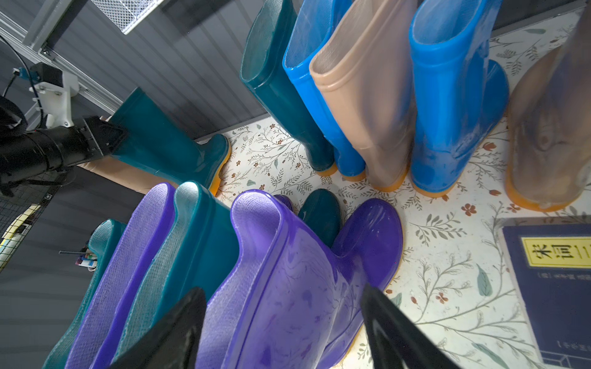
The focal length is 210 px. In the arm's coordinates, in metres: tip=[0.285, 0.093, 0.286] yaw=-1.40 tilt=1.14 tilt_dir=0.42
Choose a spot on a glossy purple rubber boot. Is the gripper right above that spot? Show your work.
Glossy purple rubber boot: pixel (284, 318)
Where the gripper would land: (380, 325)
Gap right in the picture: about -0.027 m
Gap up in the picture: about -0.003 m
Picture right, in the arm's axes = (cos(yaw), sin(yaw)) = (cos(-1.40), sin(-1.40)) = (0.170, -0.985)
Picture up, in the arm's axes = (-sin(yaw), cos(yaw)) = (0.985, 0.170)
Move = gap right * picture right + gap up * picture up = -0.027 * (0.170, -0.985) + (-0.003) * (0.985, 0.170) = (-0.008, 0.026) m
New position = tip + move = (0.285, 0.093) + (-0.008, 0.026) = (0.277, 0.119) m
Length of the move = sqrt((-0.008)^2 + 0.026^2) = 0.027 m
Lined up (within 0.02 m)? 0.027 >= 0.02, so no
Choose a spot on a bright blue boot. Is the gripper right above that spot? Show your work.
Bright blue boot: pixel (460, 82)
Where the gripper would land: (380, 325)
Gap right in the picture: about 0.119 m
Gap up in the picture: about 0.127 m
Picture right, in the arm's axes = (cos(yaw), sin(yaw)) = (cos(-1.40), sin(-1.40)) = (0.170, -0.985)
Picture up, in the arm's axes = (-sin(yaw), cos(yaw)) = (0.985, 0.170)
Move = gap right * picture right + gap up * picture up = 0.119 * (0.170, -0.985) + 0.127 * (0.985, 0.170) = (0.145, -0.096) m
New position = tip + move = (0.285, 0.093) + (0.145, -0.096) = (0.430, -0.003) m
Length of the move = sqrt(0.145^2 + (-0.096)^2) = 0.174 m
Lined up (within 0.02 m)? 0.174 >= 0.02, so no
